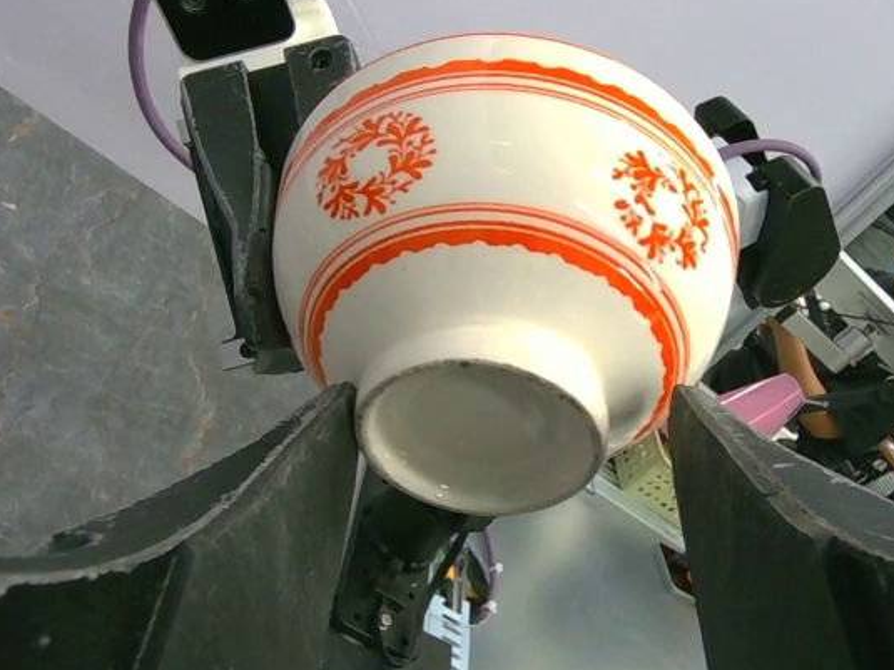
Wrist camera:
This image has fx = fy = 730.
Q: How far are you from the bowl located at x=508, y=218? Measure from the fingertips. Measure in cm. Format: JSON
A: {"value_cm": 4.1}
